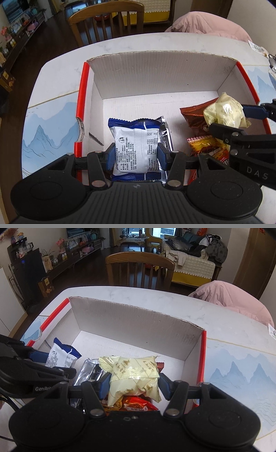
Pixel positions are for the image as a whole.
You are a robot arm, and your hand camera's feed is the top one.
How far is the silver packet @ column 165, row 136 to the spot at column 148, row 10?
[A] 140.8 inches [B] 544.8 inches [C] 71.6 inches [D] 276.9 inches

C

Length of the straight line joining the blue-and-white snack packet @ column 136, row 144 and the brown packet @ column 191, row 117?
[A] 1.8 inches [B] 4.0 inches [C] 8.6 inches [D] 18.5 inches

B

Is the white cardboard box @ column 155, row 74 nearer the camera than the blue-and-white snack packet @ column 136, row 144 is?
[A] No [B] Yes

A

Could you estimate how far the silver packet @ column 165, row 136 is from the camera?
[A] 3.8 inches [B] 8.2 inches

B

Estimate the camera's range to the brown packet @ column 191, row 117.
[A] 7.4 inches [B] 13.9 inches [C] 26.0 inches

A

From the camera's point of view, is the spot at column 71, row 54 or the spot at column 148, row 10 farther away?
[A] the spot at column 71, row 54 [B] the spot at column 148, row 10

B

